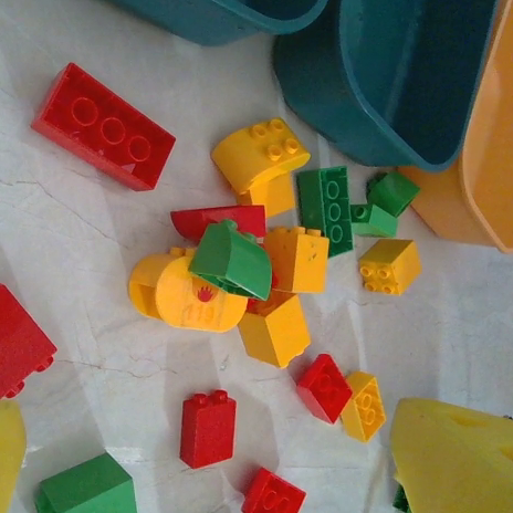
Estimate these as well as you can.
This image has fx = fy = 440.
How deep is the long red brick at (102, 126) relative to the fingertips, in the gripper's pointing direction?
5.8 inches
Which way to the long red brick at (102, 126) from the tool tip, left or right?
left
